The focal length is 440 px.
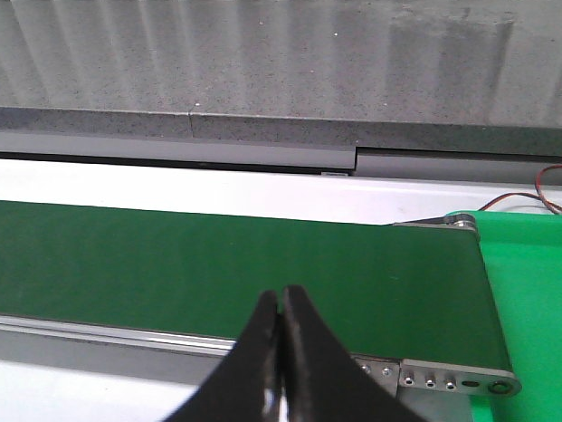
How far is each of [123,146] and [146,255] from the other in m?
0.29

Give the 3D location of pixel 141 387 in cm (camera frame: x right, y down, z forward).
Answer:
(-12.3, 15.5, 39.9)

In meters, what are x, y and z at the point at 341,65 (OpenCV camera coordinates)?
(0.098, -0.234, 0.717)

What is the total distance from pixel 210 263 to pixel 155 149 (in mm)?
319

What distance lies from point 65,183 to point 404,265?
499mm

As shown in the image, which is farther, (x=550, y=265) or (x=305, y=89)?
(x=305, y=89)

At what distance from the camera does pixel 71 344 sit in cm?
43.5

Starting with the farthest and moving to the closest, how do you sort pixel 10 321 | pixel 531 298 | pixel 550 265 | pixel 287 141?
pixel 287 141, pixel 550 265, pixel 531 298, pixel 10 321

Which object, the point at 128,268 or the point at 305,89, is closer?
the point at 128,268

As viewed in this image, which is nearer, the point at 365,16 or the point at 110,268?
the point at 110,268

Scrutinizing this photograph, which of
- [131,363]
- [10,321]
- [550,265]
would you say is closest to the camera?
[10,321]

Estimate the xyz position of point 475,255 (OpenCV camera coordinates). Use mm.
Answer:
(175, 40, 407)

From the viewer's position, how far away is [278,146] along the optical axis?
2.074ft

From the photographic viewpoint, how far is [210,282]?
397mm

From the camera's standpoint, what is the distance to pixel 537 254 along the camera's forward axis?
1.633ft

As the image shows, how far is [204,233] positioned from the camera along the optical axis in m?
0.45

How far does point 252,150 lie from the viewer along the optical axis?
643 millimetres

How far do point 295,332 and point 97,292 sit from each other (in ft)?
1.14

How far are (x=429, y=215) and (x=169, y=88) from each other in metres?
0.42

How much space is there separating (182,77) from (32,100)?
0.722 ft

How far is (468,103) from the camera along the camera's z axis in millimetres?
592

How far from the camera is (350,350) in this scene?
336 millimetres

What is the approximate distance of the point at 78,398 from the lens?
393 mm
